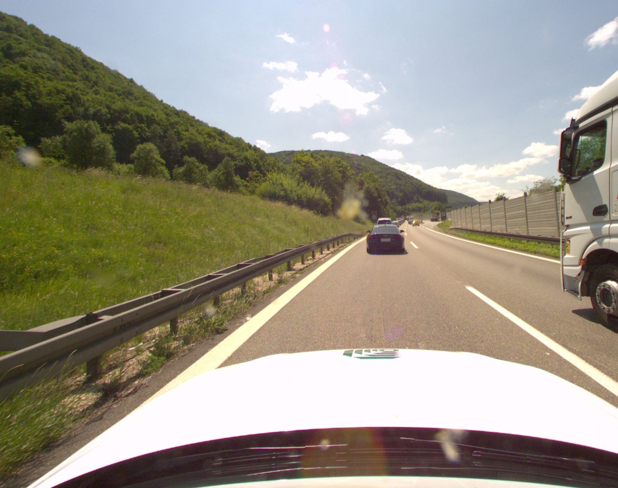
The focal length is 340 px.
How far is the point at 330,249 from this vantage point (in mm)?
20492

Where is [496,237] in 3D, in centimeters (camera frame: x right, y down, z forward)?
(1251, -35, 2111)

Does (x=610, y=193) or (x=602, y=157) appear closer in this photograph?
(x=610, y=193)

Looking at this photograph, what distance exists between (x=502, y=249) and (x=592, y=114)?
13.6 m

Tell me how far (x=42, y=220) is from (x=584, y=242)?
12.0m

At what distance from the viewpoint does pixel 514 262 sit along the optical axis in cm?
1144

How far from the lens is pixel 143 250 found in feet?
36.9

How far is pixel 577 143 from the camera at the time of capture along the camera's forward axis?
4.32 meters

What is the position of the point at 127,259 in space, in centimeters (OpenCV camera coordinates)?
(-452, 34, 978)

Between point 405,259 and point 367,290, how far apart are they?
21.3 feet

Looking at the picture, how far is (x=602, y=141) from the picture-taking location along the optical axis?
424cm

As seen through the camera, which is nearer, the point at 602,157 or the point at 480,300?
the point at 602,157

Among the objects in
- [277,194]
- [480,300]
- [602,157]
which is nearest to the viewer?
[602,157]

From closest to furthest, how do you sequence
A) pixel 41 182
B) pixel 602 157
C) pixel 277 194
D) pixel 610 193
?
pixel 610 193 < pixel 602 157 < pixel 41 182 < pixel 277 194

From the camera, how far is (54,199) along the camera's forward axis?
11594 millimetres

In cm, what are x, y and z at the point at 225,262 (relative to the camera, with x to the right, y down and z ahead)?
(-263, 58, 1209)

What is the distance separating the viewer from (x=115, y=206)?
13.9 m

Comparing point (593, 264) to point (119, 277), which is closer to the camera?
point (593, 264)

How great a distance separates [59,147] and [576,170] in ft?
295

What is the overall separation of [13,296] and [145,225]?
6.42m

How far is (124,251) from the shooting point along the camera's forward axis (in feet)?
34.1

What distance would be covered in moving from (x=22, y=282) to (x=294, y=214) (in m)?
26.8

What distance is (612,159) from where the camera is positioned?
4093mm
